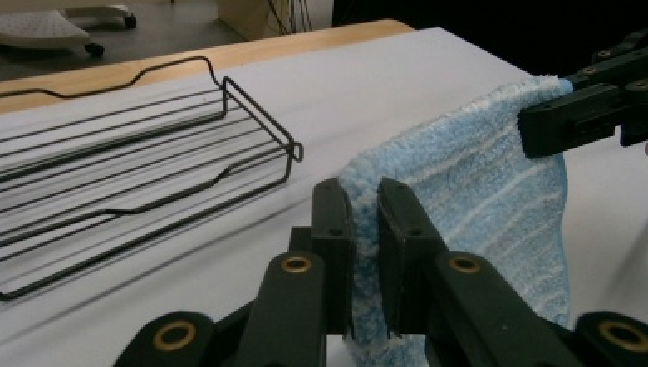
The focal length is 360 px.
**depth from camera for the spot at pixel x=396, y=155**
I'd say 4.5 in.

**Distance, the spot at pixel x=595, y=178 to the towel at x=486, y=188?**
It comes to 12.7 in.

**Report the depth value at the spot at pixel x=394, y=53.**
Around 21.2 in.

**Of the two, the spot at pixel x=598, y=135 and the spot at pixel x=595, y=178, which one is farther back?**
The more distant is the spot at pixel x=595, y=178.

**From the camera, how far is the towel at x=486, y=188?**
It's roughly 5.8 in from the lens.

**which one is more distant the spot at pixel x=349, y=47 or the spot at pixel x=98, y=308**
The spot at pixel x=349, y=47, it's more distant.

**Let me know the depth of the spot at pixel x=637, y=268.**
That's 11.6 in.

